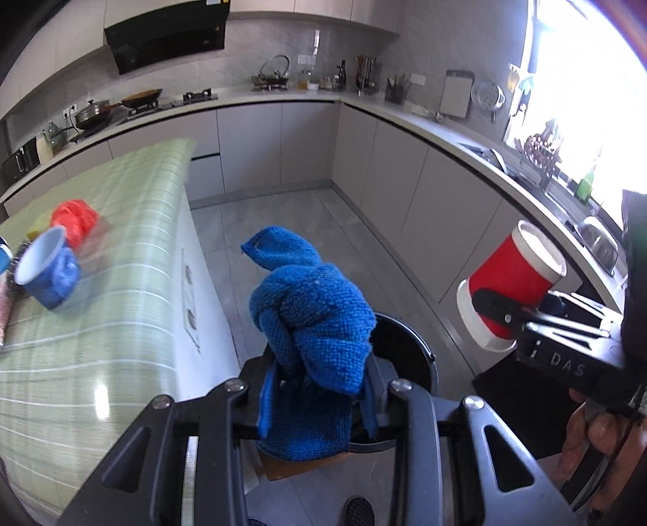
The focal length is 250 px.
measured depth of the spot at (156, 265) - 8.2 in
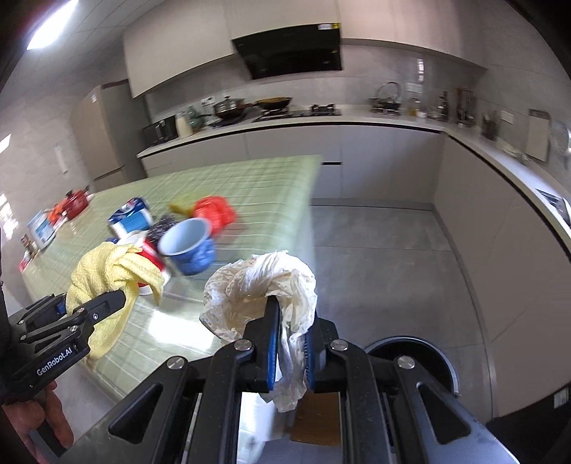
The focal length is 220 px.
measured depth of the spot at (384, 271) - 50.9 in
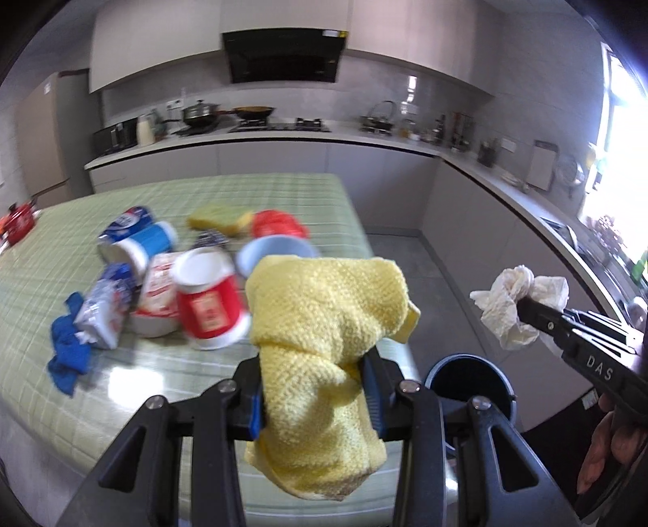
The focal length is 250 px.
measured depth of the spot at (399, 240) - 78.0 in
